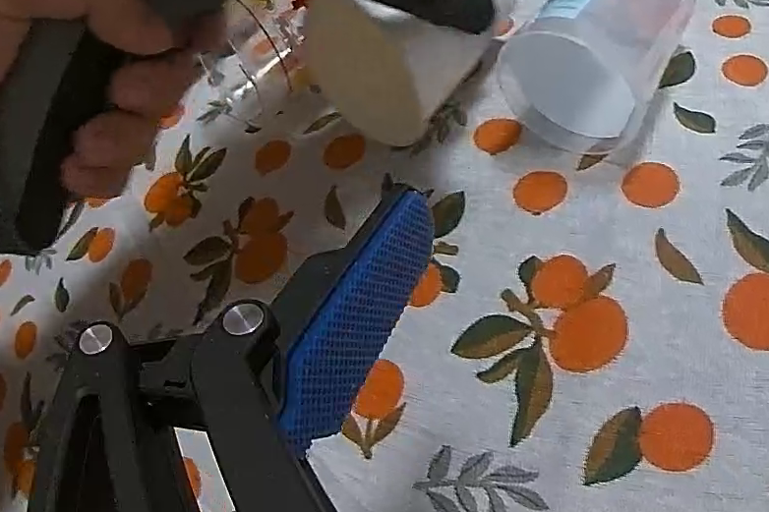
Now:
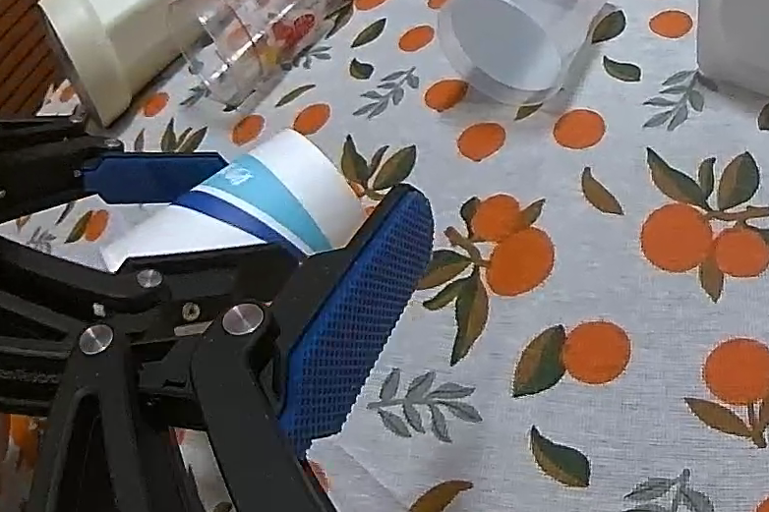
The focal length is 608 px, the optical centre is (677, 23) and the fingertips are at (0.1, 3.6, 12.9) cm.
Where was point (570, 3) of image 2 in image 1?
[645, 46]
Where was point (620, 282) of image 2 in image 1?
[701, 360]
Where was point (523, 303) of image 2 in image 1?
[595, 381]
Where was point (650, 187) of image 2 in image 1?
[731, 254]
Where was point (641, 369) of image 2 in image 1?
[726, 455]
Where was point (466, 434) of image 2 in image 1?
out of view
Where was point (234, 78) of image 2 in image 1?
[259, 96]
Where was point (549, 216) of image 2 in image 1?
[621, 283]
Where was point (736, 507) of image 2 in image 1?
out of view
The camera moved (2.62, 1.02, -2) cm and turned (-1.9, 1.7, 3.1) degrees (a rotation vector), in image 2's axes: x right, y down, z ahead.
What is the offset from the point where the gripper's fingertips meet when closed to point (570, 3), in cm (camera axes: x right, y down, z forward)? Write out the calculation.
Match in image 1: (645, 46)
Lens distortion: small
With the camera's turn undone = (645, 46) rotated by (1.9, -1.7, -3.1) degrees = (628, 28)
Disparity in x = 628 − 570 = 58 px
Pixels from centre = 628 − 677 = -49 px
Depth = (focal length × move right − pixels from centre × move ahead) / disparity = (608 × 2.62 − (-49) × (-2)) / 58 = (1592.96 − 98) / 58 = 1494.96 / 58 = 25.8 cm
Right of the camera = (x − centre x) × depth / focal length = (570 − 677) × 25.8 / 608 = -4.5 cm
Down from the camera = (y − centre y) × depth / focal length = (3 − 23) × 25.8 / 608 = -0.8 cm
Offset = (right, down, depth) − fingertips = (-4.5, -0.8, 25.8) − (0.1, 3.6, 12.9) = (-4.6, -4.4, 12.9) cm
If I closed now, would that point be between the fingertips? no
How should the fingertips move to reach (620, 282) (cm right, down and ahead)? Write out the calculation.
Match in image 1: (701, 360)
Lens distortion: too large to triangulate
Estimated depth ≈ 18.4 cm
Right of the camera ≈ -1.9 cm
Down from the camera ≈ 8.4 cm
Offset = (right, down, depth) − fingertips = (-1.9, 8.4, 18.4) − (0.1, 3.6, 12.9) = (-2.0, 4.8, 5.5) cm
If I closed now, would that point be between the fingertips? no
